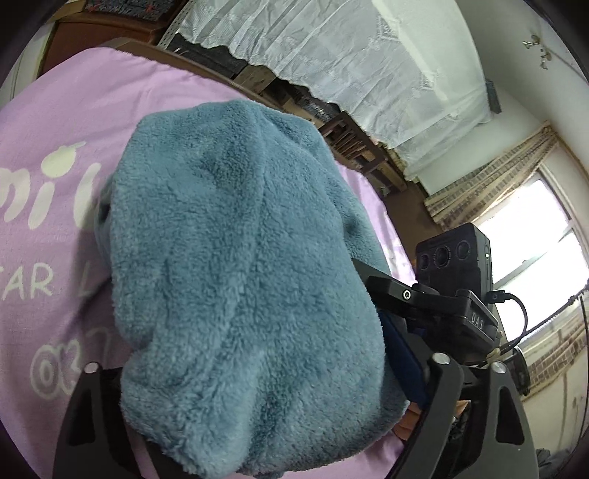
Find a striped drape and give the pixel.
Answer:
[491, 180]

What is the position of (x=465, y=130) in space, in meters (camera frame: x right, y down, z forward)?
(1.332, -0.933, 1.206)

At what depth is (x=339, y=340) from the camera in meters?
0.066

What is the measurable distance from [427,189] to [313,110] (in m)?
1.103

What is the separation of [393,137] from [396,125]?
0.290 ft

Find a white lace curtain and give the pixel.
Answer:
(368, 66)

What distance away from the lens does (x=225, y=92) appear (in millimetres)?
324

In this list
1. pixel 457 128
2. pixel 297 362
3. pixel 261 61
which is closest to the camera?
pixel 297 362

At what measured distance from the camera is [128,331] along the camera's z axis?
52mm

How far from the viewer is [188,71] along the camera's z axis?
286 mm

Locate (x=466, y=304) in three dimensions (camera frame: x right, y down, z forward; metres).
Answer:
(0.079, 0.025, 0.080)

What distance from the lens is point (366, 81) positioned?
898 mm

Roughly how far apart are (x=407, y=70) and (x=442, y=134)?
0.608 meters

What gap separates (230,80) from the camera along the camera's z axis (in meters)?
0.381

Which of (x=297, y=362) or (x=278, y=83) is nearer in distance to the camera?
(x=297, y=362)

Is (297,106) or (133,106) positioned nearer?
(133,106)

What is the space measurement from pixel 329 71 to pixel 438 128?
2.954ft

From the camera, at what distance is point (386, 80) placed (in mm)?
893

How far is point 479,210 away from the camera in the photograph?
1.179 metres
